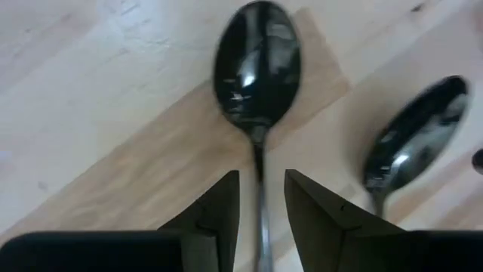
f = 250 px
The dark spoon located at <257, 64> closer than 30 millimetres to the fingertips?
No
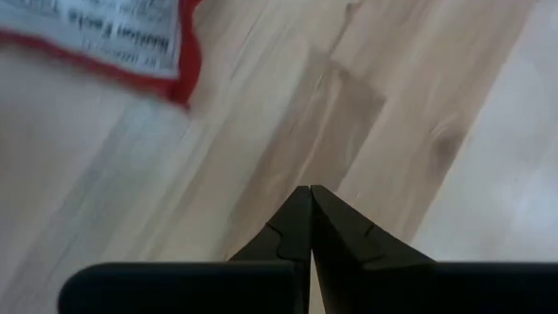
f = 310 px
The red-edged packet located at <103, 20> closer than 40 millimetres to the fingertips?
No
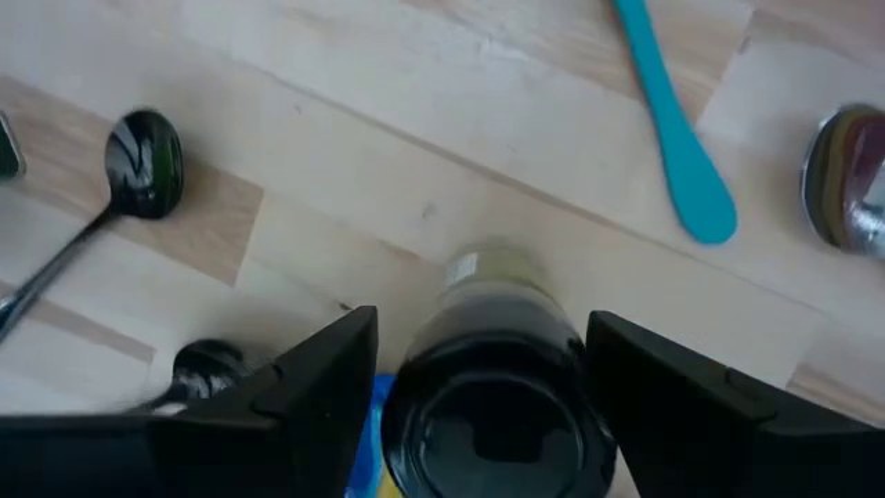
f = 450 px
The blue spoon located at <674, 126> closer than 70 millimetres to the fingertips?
No
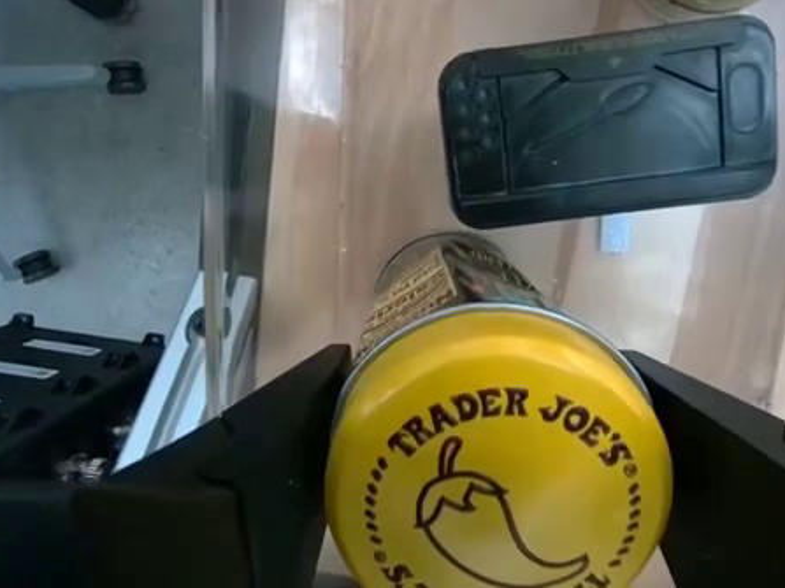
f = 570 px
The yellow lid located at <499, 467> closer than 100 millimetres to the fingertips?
Yes
